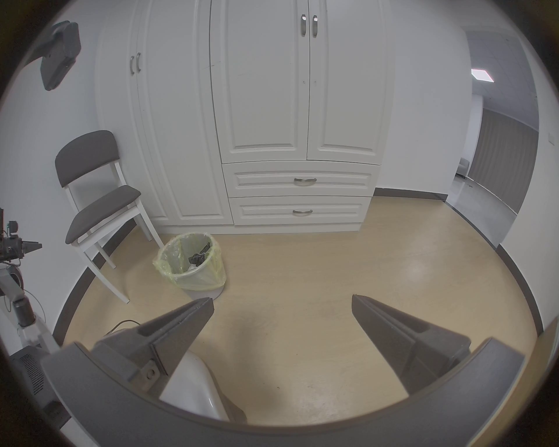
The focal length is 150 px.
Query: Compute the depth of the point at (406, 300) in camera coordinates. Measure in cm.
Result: 53.2 cm
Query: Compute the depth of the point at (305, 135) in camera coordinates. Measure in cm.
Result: 59.2 cm
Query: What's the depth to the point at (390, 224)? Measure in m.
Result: 1.008 m
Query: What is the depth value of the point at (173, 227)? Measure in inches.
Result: 35.2 in
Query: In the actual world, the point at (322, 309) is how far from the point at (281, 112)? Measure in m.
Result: 0.822 m
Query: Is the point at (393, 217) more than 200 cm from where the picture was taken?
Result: no
